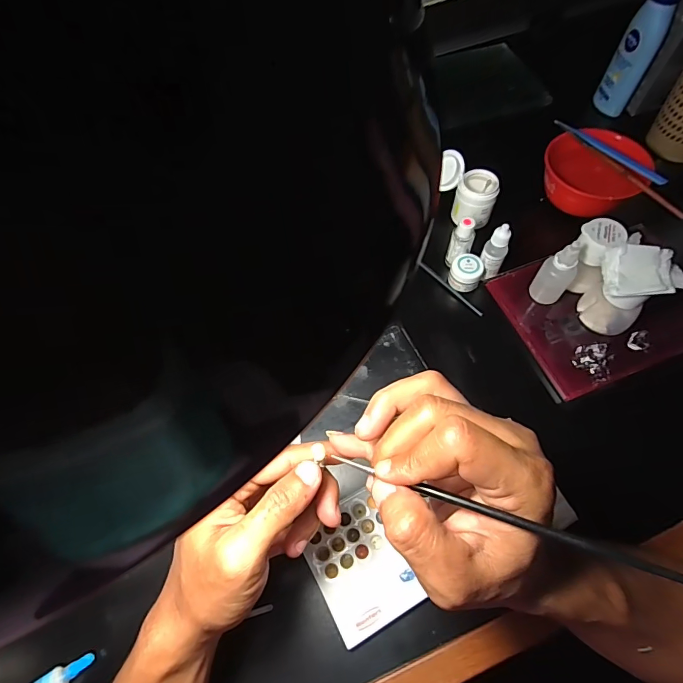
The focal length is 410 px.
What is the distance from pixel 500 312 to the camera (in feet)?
1.390

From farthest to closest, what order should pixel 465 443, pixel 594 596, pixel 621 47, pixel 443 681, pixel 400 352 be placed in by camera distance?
1. pixel 621 47
2. pixel 400 352
3. pixel 443 681
4. pixel 594 596
5. pixel 465 443

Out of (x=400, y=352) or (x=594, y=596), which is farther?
(x=400, y=352)

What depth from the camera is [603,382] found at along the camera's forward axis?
0.374 meters

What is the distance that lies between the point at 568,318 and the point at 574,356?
0.179 feet

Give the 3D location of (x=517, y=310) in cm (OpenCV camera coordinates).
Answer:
(18.2, -3.1, 42.2)

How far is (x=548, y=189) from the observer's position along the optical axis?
1.546 ft

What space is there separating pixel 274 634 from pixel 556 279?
0.395 meters

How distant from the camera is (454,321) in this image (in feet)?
1.388

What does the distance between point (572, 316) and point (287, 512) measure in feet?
1.176

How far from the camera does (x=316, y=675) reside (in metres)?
0.290

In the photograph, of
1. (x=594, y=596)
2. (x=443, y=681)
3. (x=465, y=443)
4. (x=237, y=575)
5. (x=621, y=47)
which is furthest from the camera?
(x=621, y=47)

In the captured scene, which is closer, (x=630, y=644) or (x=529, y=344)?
(x=630, y=644)

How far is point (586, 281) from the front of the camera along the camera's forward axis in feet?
1.349

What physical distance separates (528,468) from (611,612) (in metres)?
0.126

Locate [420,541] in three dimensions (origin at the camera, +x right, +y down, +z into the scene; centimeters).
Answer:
(3.4, 8.6, 17.1)

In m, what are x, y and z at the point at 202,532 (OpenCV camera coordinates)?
(-0.074, 0.102, 0.213)

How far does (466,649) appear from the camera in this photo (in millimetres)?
289

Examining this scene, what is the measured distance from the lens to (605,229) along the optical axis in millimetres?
382

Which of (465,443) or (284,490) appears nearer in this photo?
(465,443)

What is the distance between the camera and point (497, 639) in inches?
11.43

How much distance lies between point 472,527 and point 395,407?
0.066 metres

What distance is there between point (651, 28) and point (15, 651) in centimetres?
90.0
